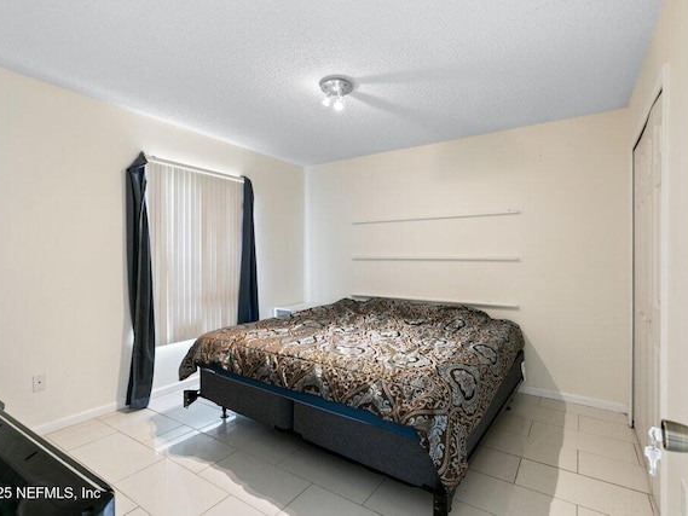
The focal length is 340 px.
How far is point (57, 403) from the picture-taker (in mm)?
2461

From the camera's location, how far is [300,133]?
3.33 m

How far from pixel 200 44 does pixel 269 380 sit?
1985 mm

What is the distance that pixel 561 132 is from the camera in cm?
292

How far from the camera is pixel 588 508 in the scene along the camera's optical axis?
1.67 meters

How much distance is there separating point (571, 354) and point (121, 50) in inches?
155

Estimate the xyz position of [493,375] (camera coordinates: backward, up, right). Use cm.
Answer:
(-209, -73, 93)

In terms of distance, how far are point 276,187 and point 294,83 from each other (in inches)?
74.6

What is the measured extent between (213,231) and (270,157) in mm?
1214

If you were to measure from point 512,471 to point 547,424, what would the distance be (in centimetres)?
76

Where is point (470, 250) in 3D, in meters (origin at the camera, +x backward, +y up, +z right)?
(-3.35, 0.07, 1.27)

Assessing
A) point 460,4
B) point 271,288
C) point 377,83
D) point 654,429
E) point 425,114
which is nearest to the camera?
point 654,429

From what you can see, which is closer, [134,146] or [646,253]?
[646,253]

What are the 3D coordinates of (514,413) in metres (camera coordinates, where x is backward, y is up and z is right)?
(-2.68, -1.24, 1.36)

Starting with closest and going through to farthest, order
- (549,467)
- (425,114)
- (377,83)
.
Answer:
(549,467) < (377,83) < (425,114)

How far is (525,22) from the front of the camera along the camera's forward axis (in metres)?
1.72

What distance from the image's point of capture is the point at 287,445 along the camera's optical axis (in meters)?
2.26

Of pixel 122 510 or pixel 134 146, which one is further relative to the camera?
pixel 134 146

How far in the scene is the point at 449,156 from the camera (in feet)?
11.5

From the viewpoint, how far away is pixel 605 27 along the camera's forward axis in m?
1.74

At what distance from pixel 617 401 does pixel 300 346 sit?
102 inches

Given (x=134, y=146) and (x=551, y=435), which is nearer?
(x=551, y=435)

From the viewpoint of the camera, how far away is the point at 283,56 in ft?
6.72
